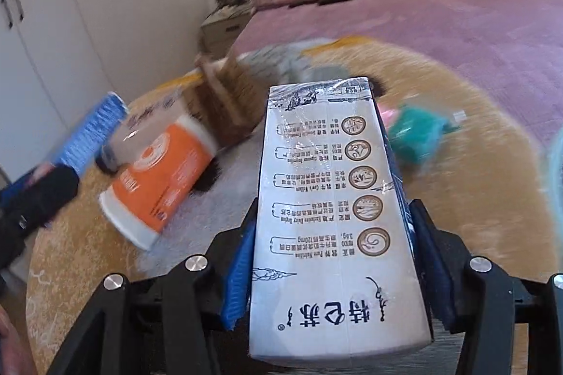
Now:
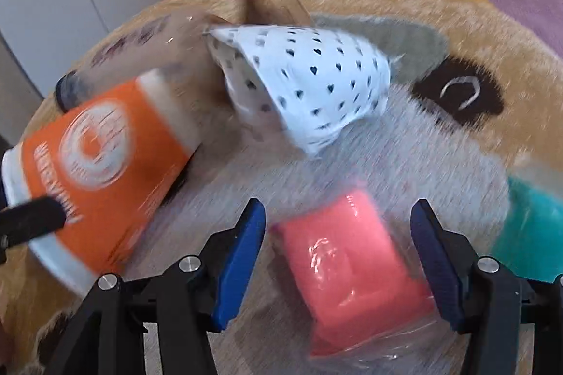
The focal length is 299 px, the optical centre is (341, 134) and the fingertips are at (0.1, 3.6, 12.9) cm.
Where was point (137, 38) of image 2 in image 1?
[162, 105]
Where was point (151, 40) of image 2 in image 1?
[175, 103]
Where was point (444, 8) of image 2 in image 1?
[344, 52]
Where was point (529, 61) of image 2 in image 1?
[401, 63]
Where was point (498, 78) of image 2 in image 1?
[381, 78]
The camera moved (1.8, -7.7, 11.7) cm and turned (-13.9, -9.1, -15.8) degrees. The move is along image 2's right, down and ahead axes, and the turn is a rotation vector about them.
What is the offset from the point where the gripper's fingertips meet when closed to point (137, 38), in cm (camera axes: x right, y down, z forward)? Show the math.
Match in image 1: (162, 105)
Lens distortion: too large to triangulate
Estimated depth: about 16.4 cm
Right of the camera: about -14.2 cm
Down from the camera: about -6.6 cm
From the fingertips = (right, down, depth) - fingertips = (-14.2, -6.6, 16.4) - (0.1, 3.6, 12.9) = (-14.3, -10.2, 3.5) cm
Between the fingers? no
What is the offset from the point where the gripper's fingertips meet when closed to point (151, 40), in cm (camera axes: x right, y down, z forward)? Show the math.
Match in image 1: (175, 103)
Lens distortion: too large to triangulate
Estimated depth: about 16.1 cm
Right of the camera: about -12.5 cm
Down from the camera: about -6.2 cm
From the fingertips = (right, down, depth) - fingertips = (-12.5, -6.2, 16.1) - (0.1, 3.6, 12.9) = (-12.6, -9.8, 3.2) cm
Between the fingers? no
